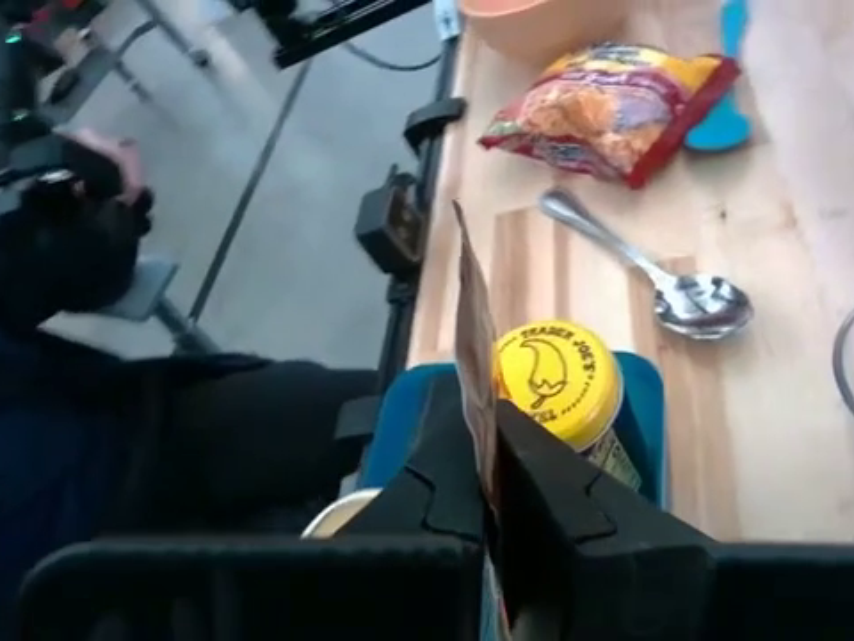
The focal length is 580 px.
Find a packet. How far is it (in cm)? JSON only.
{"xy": [604, 116], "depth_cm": 35.5}
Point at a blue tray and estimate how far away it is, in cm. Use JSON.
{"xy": [639, 424], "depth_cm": 21.7}
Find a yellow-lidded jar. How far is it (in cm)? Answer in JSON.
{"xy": [561, 374], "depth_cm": 18.8}
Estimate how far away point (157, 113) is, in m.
3.77
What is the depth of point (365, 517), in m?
0.06
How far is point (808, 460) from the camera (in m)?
0.24
